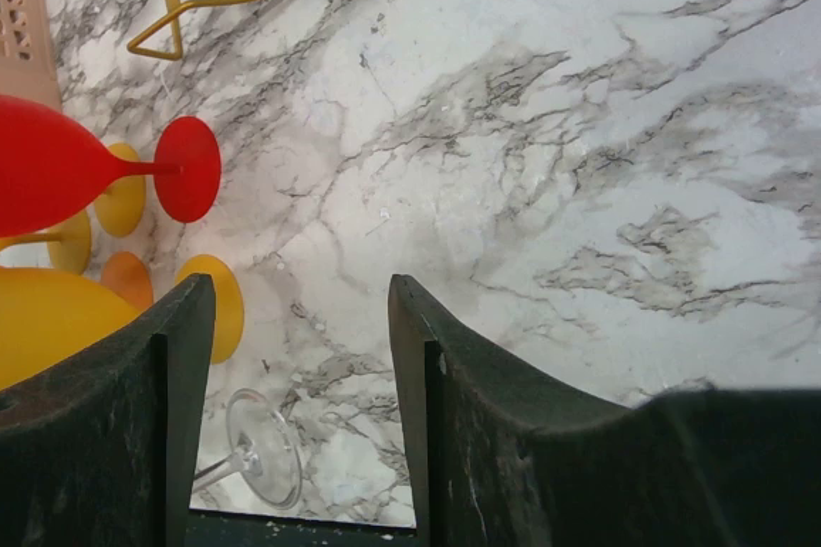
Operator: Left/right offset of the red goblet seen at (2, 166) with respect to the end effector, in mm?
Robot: Probably 156 mm left.
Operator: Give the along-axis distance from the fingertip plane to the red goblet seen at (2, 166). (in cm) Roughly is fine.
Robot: 13 cm forward.
